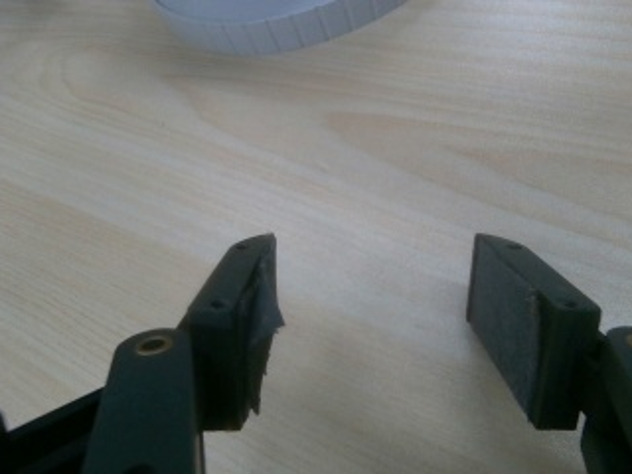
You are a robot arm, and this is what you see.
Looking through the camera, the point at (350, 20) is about 166 millimeters away.
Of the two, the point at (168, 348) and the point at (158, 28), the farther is the point at (158, 28).
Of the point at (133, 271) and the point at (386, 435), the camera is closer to the point at (386, 435).
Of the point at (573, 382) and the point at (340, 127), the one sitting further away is the point at (340, 127).
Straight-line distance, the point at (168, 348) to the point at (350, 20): 148 millimeters.
